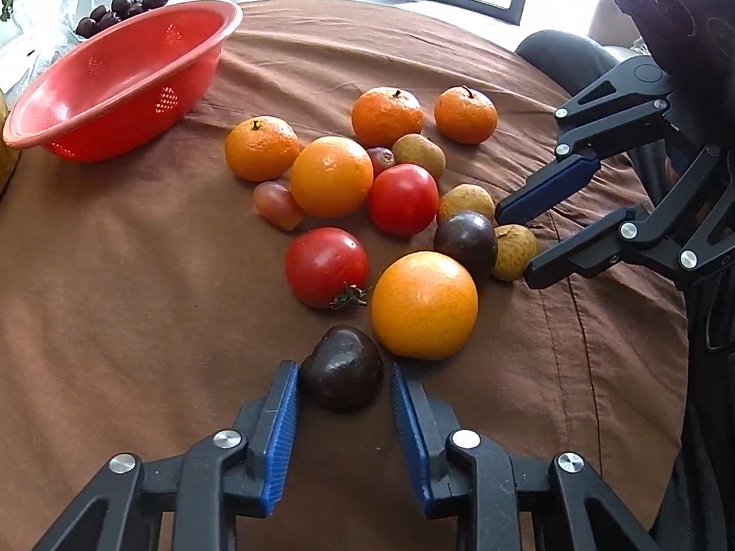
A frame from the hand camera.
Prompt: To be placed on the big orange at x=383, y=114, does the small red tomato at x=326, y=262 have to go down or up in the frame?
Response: up

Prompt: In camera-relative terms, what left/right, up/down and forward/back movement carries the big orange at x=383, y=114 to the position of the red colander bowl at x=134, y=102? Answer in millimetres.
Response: 137 millimeters to the left; 13 millimeters up; 16 millimeters back

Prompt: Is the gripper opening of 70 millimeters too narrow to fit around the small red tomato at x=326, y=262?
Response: no

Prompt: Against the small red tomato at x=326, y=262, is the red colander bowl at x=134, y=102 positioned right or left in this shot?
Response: left

